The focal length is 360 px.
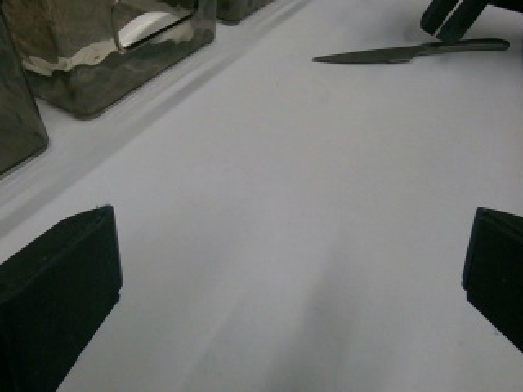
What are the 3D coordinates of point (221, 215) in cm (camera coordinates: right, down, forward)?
(-2.1, 1.0, 18.3)

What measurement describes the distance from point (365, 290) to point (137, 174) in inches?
5.22

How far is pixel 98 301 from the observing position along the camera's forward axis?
79 mm

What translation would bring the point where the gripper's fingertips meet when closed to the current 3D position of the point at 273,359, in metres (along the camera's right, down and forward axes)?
(-0.004, 0.057, 0.024)

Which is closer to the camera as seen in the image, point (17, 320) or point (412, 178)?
point (17, 320)

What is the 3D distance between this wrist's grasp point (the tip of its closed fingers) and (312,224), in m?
0.075

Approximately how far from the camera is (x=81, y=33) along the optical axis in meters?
0.184

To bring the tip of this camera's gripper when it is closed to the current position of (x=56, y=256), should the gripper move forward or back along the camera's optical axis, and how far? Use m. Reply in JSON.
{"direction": "back", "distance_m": 0.048}

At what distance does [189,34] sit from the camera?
10.54 inches

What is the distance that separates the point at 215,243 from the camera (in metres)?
0.171

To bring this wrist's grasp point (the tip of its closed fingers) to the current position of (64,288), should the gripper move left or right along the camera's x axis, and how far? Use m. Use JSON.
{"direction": "left", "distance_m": 0.047}

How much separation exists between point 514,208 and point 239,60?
0.729 feet

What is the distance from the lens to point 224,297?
153mm

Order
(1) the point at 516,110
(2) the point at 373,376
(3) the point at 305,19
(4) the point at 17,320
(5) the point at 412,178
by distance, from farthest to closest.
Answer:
1. (3) the point at 305,19
2. (1) the point at 516,110
3. (5) the point at 412,178
4. (2) the point at 373,376
5. (4) the point at 17,320

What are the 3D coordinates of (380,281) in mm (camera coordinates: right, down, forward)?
(56, 41, 168)

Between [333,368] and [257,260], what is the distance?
0.056m

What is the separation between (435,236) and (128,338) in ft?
0.521

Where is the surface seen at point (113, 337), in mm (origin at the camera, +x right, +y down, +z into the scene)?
(-58, 55, 137)

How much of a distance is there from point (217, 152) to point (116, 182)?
60mm

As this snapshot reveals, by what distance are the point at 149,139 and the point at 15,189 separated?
0.244 feet

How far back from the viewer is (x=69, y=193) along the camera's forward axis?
0.181 meters

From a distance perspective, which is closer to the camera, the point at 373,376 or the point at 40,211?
the point at 373,376

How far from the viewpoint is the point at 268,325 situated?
0.147 m

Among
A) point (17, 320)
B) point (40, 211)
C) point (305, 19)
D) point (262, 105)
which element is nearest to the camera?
point (17, 320)

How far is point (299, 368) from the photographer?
13.7cm

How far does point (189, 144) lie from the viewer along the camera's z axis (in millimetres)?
216

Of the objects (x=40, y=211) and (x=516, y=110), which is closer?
(x=40, y=211)
